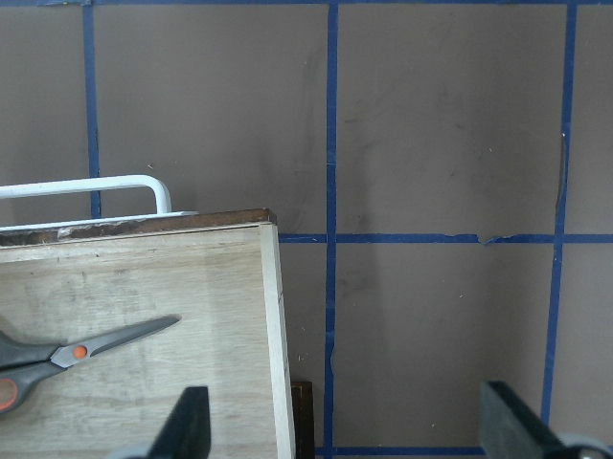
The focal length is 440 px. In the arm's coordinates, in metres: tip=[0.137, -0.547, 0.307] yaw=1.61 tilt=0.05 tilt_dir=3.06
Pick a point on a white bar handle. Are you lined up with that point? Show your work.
White bar handle: pixel (120, 182)
Spot straight below the gripper: (321, 269)
Offset right in the image ≈ -0.146 m
Offset up in the image ≈ 0.088 m
Image right, in the arm's axes = (cos(yaw), sin(yaw)) = (cos(1.61), sin(1.61)) = (-0.039, 0.999)
Image up, in the arm's axes = (-sin(yaw), cos(yaw)) = (-0.999, -0.039)
Move = offset right * image right + offset up * image up = -0.146 * (-0.039, 0.999) + 0.088 * (-0.999, -0.039) = (-0.082, -0.149) m
Goal = tip + move = (0.137, -0.547) + (-0.082, -0.149) = (0.055, -0.696) m
Length of the move = sqrt((-0.082)^2 + (-0.149)^2) = 0.170 m
Lined up (within 0.02 m)? 0.170 >= 0.02, so no
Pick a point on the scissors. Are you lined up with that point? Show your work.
Scissors: pixel (26, 363)
Spot straight below the gripper: (321, 269)
Offset right in the image ≈ -0.237 m
Offset up in the image ≈ -0.051 m
Image right, in the arm's axes = (cos(yaw), sin(yaw)) = (cos(1.61), sin(1.61)) = (-0.039, 0.999)
Image up, in the arm's axes = (-sin(yaw), cos(yaw)) = (-0.999, -0.039)
Move = offset right * image right + offset up * image up = -0.237 * (-0.039, 0.999) + (-0.051) * (-0.999, -0.039) = (0.060, -0.235) m
Goal = tip + move = (0.137, -0.547) + (0.060, -0.235) = (0.197, -0.782) m
Length of the move = sqrt(0.060^2 + (-0.235)^2) = 0.243 m
Lined up (within 0.02 m)? 0.243 >= 0.02, so no
